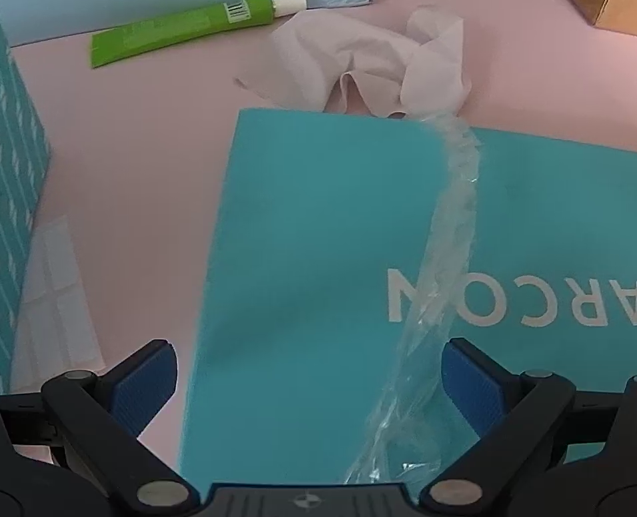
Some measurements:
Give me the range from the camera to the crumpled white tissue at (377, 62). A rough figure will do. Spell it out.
twenty-eight centimetres
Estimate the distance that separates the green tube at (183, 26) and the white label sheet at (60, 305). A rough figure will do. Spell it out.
twenty centimetres
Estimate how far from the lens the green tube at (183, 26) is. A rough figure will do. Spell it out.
thirty centimetres
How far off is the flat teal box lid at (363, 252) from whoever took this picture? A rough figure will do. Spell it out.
nineteen centimetres
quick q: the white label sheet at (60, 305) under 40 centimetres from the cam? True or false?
true
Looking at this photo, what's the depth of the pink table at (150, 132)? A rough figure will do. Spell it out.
twenty-six centimetres
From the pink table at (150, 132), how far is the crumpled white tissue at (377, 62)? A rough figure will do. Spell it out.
fourteen centimetres
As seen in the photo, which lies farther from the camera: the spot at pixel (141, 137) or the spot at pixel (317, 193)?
the spot at pixel (141, 137)
